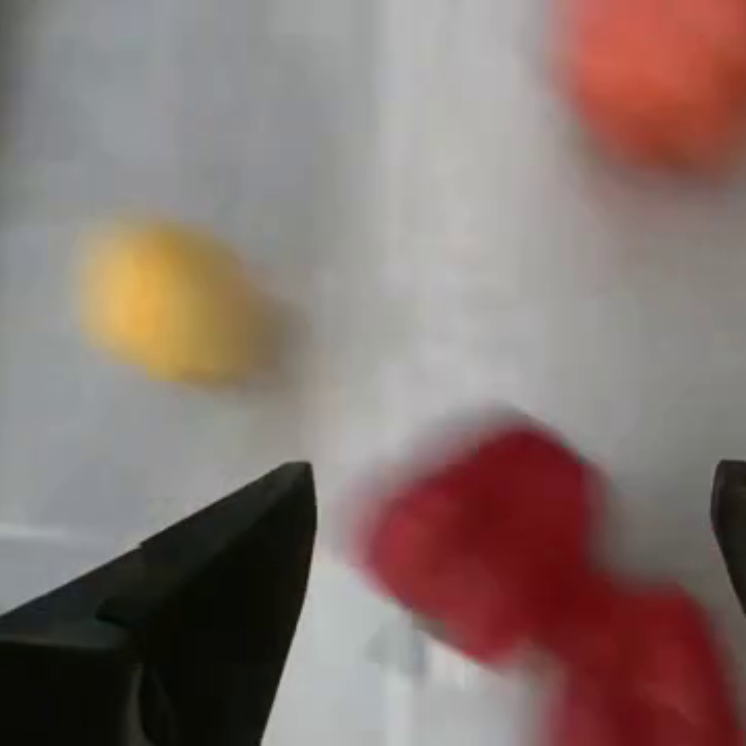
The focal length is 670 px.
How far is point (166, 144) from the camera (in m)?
0.30
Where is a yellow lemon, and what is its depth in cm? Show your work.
Location: (170, 307)
Edge pixels: (171, 224), (171, 378)
Size in pixels = 378 - 224 = 154 px
Real size: about 5.6 cm
Depth = focal length * real size / size in pixels = 670 * 5.6 / 154 = 24.4 cm
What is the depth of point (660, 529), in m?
0.24
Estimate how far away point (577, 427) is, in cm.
24.7
